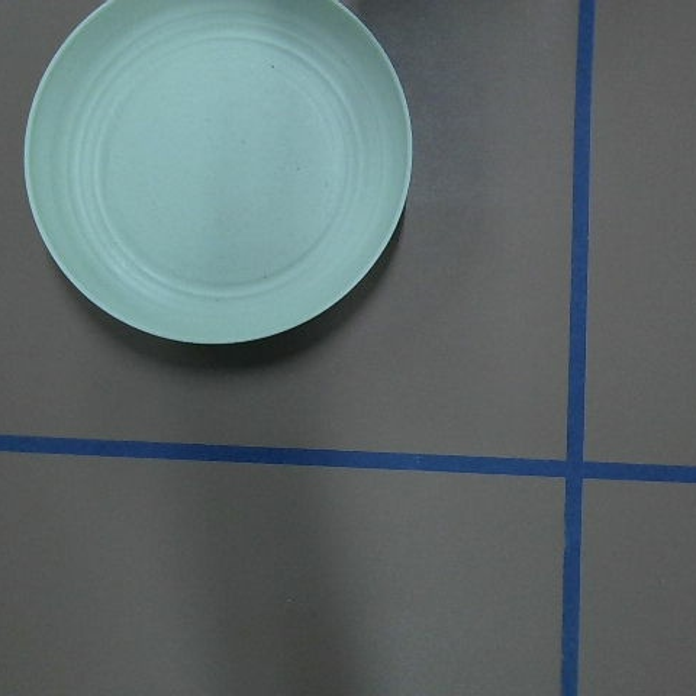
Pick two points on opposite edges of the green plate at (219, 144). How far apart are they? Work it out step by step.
Actual size: about 23.0 cm
Edge pixels: (25, 171), (409, 171)
Apparent size = 409 - 25 = 384 px
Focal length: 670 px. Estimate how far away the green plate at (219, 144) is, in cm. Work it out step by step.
Depth = focal length * actual size / apparent size = 670 * 23.0 / 384 = 40.1 cm
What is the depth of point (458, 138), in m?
0.422
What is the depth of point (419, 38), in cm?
42.8
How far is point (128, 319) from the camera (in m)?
0.390
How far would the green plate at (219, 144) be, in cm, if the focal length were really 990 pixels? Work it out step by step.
Depth = focal length * actual size / apparent size = 990 * 23.0 / 384 = 59.3 cm
